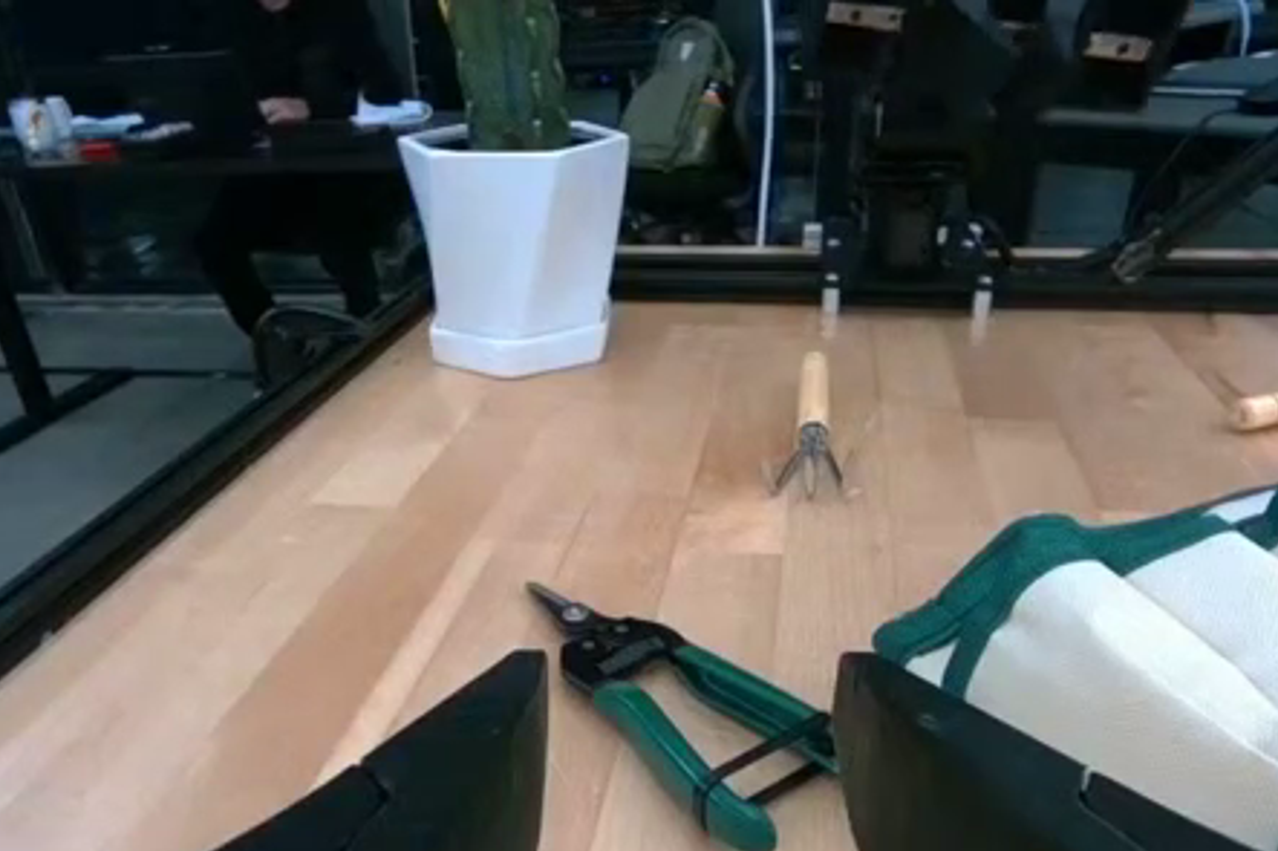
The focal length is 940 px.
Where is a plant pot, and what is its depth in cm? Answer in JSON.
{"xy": [520, 206], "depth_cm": 55.8}
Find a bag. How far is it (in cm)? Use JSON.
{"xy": [673, 113], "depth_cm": 278.9}
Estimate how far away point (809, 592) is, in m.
0.393
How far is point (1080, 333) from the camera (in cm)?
64.6
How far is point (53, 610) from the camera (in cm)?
39.0
